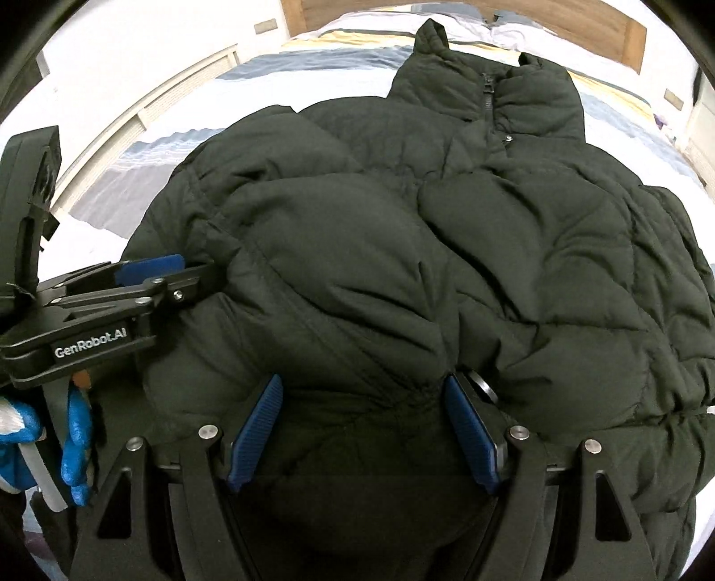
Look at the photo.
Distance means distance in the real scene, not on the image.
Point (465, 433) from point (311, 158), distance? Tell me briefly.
Around 6.4 inches, point to point.

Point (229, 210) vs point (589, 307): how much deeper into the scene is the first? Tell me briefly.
Around 1.7 inches deeper.

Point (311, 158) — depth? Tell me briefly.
About 5.9 inches.

